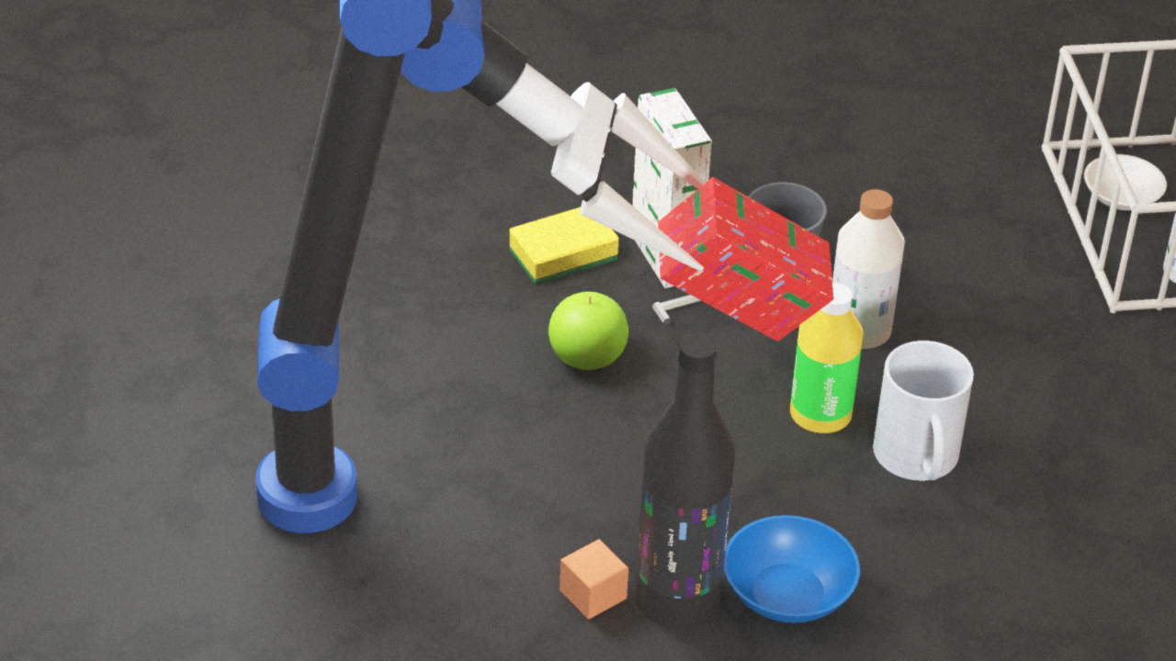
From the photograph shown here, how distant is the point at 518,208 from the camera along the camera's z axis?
104.91 inches

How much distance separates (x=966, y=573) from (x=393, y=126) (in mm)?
839

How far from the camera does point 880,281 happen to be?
2.46m

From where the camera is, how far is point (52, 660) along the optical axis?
2194mm

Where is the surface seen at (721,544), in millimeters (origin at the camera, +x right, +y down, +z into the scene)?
(114, 183, 2196)

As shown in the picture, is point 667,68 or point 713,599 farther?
point 667,68

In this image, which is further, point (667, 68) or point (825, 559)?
point (667, 68)

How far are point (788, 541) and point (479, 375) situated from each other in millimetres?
364

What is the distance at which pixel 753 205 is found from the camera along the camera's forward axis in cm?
216.3

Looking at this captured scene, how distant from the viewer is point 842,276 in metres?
2.48

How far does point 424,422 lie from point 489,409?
0.06m

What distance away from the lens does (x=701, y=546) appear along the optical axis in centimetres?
217.5

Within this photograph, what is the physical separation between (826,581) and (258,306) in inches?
25.43

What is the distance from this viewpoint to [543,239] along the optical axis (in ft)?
8.48

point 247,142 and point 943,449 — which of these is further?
point 247,142

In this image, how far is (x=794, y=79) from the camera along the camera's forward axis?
2847mm

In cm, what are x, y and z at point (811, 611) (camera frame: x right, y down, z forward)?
(19.6, 24.7, 225.6)
